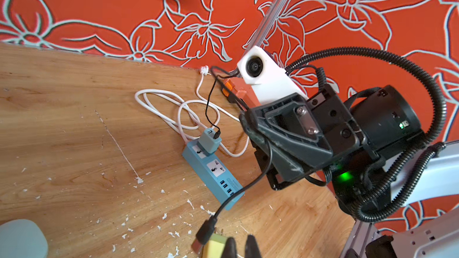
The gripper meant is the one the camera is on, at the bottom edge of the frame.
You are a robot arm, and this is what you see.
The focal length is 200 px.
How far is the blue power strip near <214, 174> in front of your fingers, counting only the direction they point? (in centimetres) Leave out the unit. 27.3
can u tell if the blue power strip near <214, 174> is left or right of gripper left
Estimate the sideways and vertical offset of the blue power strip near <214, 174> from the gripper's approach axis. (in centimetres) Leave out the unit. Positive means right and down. [-5.0, 17.4]
